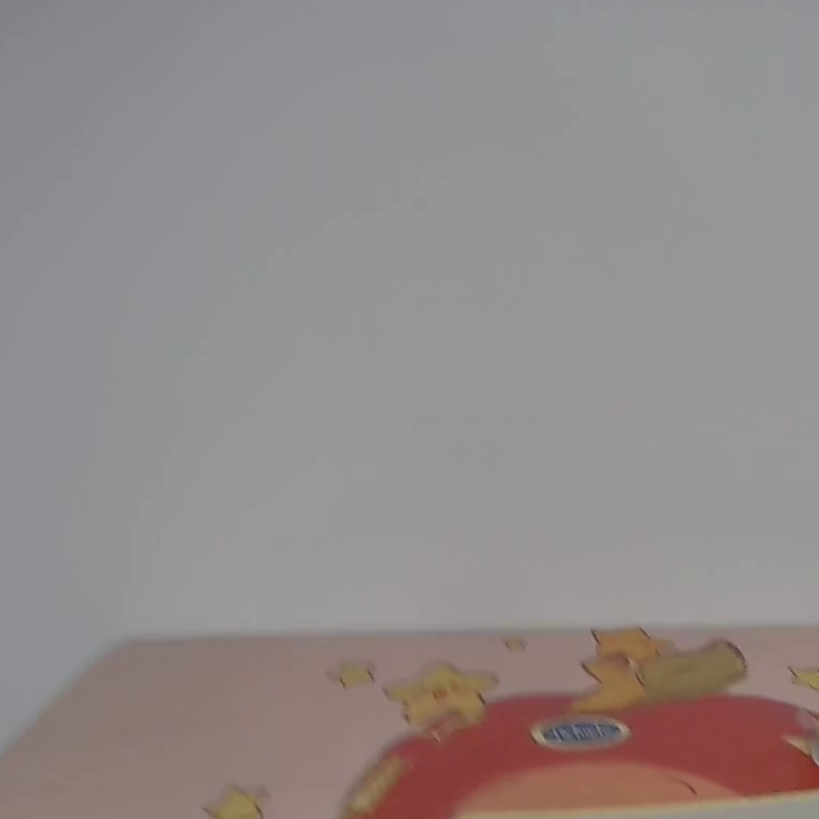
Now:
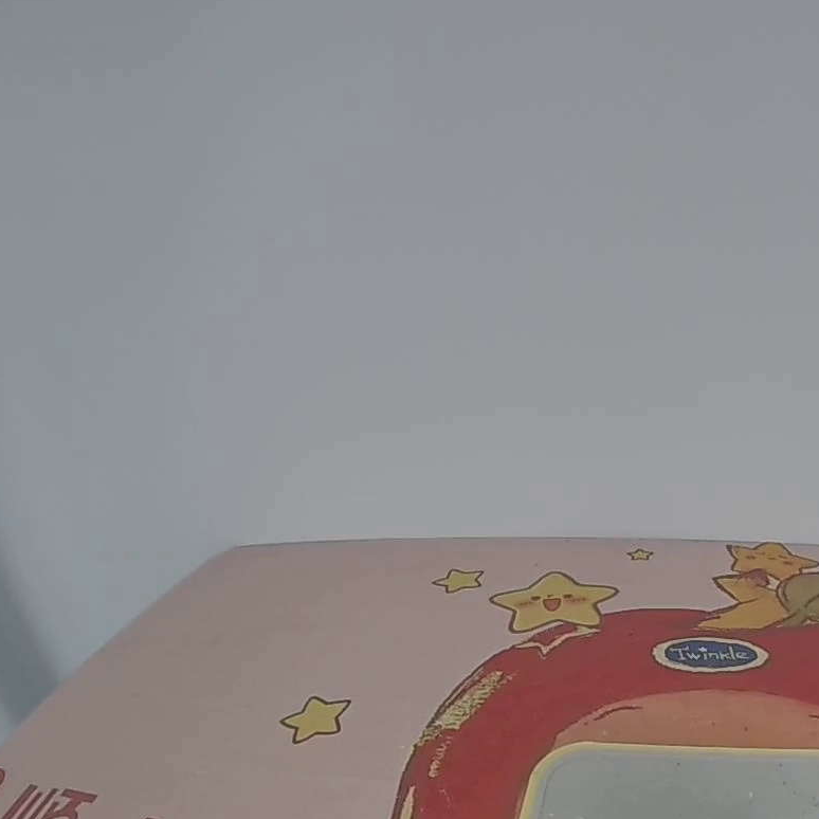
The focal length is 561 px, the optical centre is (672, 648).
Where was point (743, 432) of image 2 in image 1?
[809, 150]
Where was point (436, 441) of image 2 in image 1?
[432, 160]
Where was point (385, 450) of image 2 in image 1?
[370, 177]
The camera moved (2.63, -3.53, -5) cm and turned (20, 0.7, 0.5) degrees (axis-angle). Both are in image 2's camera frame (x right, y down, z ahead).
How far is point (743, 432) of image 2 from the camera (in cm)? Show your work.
In image 1: (809, 150)
Lens distortion: too large to triangulate
Estimated depth ≈ 44.2 cm
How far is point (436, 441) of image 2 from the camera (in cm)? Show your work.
In image 1: (432, 160)
Lens distortion: too large to triangulate
Estimated depth ≈ 41.1 cm
